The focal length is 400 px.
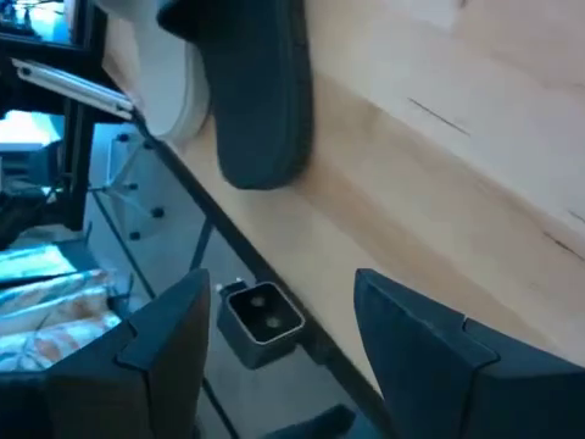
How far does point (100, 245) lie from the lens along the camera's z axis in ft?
9.41

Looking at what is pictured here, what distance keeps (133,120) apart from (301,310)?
12.33 inches

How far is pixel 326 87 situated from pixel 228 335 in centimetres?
17.1

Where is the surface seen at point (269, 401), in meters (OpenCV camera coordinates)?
(-0.079, 0.618, 1.343)

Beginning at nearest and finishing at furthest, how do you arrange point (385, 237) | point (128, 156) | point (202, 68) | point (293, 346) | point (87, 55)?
point (385, 237) → point (293, 346) → point (202, 68) → point (87, 55) → point (128, 156)

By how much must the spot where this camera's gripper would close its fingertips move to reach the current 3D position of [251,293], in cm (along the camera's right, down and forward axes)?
(-2.8, 3.2, 16.3)

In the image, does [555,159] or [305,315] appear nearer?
[555,159]

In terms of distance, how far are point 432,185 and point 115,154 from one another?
7.609ft

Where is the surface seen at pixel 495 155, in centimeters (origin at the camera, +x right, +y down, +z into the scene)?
(9.0, -2.9, 18.7)

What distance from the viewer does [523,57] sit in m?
0.17

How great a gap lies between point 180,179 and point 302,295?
0.599 ft

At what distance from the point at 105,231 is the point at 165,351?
3022 millimetres

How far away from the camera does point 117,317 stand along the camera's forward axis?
263.9 centimetres

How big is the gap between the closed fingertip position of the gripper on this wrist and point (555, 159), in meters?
0.13

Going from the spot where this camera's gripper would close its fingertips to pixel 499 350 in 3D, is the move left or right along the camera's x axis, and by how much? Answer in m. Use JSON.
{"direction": "right", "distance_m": 0.034}

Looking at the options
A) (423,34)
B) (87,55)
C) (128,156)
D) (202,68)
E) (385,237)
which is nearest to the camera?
(423,34)

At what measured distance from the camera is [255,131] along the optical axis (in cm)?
25.6

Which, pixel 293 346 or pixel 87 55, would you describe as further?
pixel 87 55

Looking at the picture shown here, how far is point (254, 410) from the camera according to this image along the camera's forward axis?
1.42 meters

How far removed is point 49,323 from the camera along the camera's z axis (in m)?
2.42

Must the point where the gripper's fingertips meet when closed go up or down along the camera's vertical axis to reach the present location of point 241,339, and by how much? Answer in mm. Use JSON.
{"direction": "down", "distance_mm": 57}

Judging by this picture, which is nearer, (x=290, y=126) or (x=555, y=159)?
(x=555, y=159)

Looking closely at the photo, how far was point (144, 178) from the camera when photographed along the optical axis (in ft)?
7.33

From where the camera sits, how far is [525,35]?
6.85 inches

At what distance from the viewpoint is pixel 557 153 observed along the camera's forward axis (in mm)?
171

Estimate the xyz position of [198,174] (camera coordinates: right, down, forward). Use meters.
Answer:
(-0.088, -0.041, 0.363)
